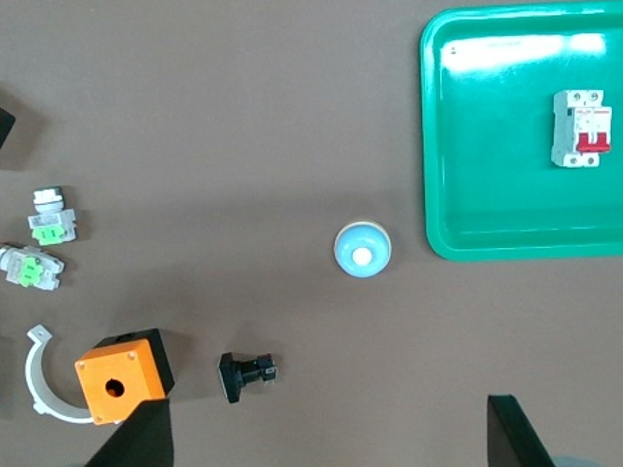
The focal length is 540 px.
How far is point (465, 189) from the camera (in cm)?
60.0
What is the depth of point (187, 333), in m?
0.643
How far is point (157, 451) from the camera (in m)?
0.140
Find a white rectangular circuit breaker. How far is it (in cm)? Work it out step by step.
Location: (580, 139)
Edges: (580, 166), (583, 90)
Apparent size = √((583 − 580)² + (166 − 90)²) = 76 px
Actual size ≈ 7.6 cm
Depth = focal length × actual size / apparent size = 540 × 7.6 / 76 = 54.0 cm
